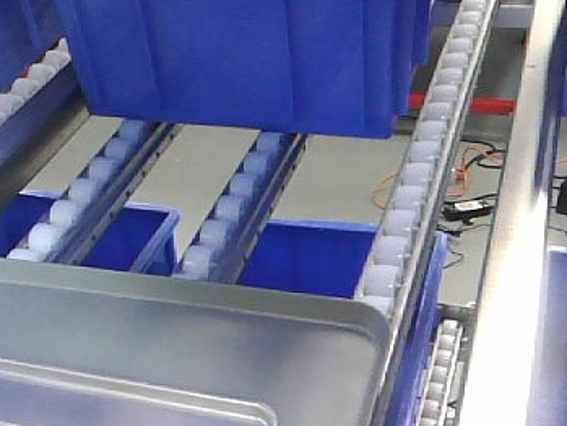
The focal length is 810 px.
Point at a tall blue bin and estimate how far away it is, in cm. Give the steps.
Position in the image: (277, 39)
Opposite edges: (70, 43), (415, 43)
Apparent size = 415 − 70 = 345 px
Physical size ≈ 30.8 cm
Depth = focal length × physical size / apparent size = 810 × 30.8 / 345 = 72.3 cm
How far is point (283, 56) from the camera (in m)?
0.69
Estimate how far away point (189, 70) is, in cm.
72.2
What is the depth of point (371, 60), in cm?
67.0
